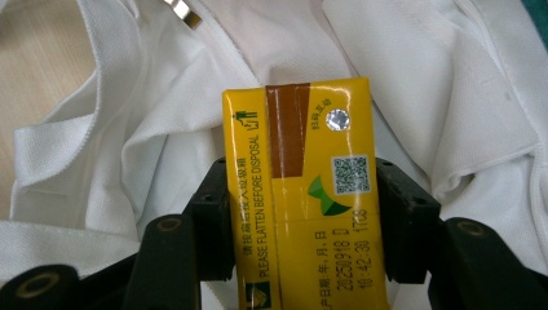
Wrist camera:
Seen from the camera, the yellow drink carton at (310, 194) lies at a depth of 7.5 centimetres.
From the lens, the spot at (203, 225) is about 7.0 centimetres away.
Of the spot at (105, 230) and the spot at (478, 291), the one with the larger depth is the spot at (105, 230).
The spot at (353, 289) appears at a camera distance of 7.5 centimetres.
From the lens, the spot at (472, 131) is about 13.7 centimetres away.
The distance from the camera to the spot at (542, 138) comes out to 13.7 centimetres.
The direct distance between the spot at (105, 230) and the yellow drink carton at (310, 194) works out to 11.6 centimetres.
